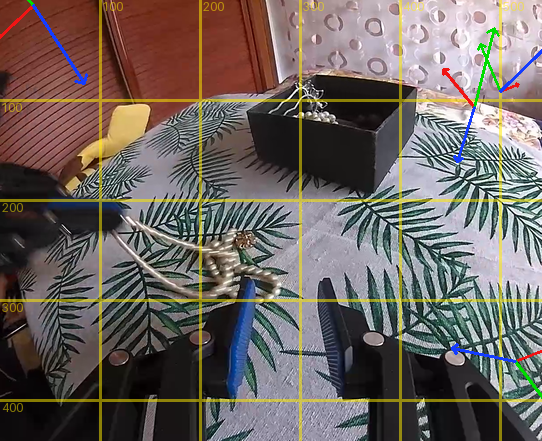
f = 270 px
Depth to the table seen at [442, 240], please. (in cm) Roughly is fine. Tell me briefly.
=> Roughly 16 centimeters.
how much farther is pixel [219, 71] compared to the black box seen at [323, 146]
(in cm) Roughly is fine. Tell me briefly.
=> Looks like 89 centimeters.
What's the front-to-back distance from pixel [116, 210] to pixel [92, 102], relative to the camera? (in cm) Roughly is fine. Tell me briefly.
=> Close to 57 centimeters.
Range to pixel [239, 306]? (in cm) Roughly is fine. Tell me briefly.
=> 10 centimeters or so.
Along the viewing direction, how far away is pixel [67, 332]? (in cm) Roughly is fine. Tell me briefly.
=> Looks like 17 centimeters.
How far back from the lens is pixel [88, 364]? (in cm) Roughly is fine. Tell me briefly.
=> I'd say 14 centimeters.
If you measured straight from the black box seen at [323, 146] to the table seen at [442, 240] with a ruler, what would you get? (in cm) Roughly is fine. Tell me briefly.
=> The distance is about 12 centimeters.
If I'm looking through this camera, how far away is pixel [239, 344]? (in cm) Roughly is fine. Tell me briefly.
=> It's 8 centimeters away.
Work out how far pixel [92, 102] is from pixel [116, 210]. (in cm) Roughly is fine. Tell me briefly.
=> Estimated: 86 centimeters.
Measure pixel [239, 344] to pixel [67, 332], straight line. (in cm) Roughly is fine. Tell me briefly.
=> That's roughly 19 centimeters.
